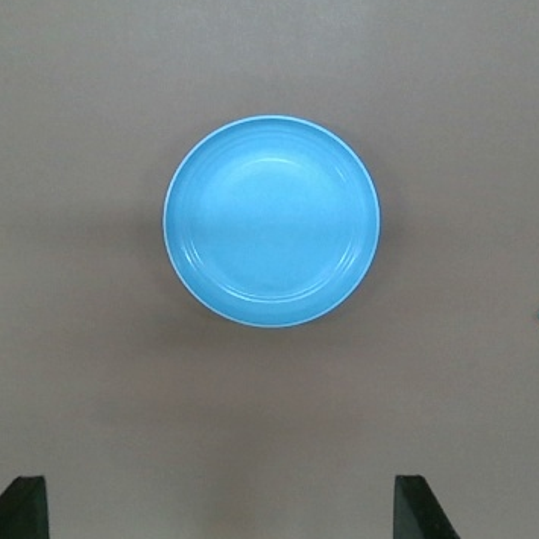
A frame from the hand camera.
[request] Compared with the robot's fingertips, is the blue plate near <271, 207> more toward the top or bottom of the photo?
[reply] Top
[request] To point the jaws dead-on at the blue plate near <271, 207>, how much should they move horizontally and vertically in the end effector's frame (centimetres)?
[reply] Right 2.0 cm and up 8.3 cm
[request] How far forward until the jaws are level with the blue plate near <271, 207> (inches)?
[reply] About 15.6 in
